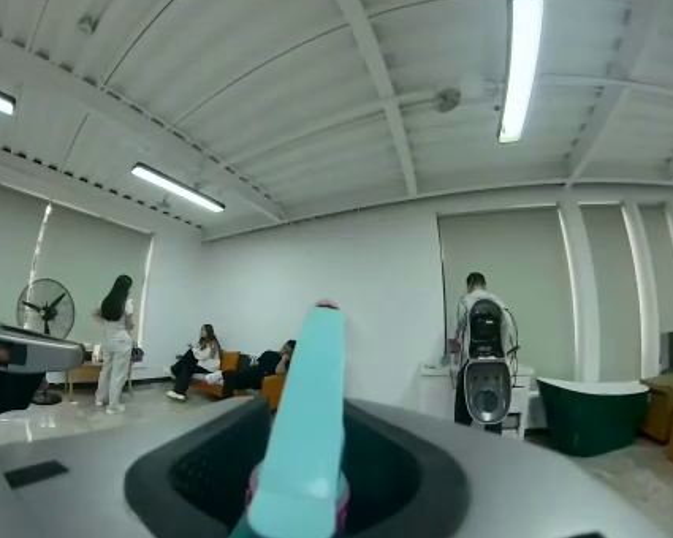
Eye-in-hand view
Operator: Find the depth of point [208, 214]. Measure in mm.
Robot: Point [208, 214] sits about 3450mm away.
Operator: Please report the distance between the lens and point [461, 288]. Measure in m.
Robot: About 2.494m.
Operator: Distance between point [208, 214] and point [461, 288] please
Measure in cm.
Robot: Best guess: 369.5cm.
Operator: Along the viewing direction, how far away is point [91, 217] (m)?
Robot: The depth is 2.334m.
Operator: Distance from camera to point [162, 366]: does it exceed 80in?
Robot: Yep.
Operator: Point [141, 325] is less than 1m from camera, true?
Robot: Nope.
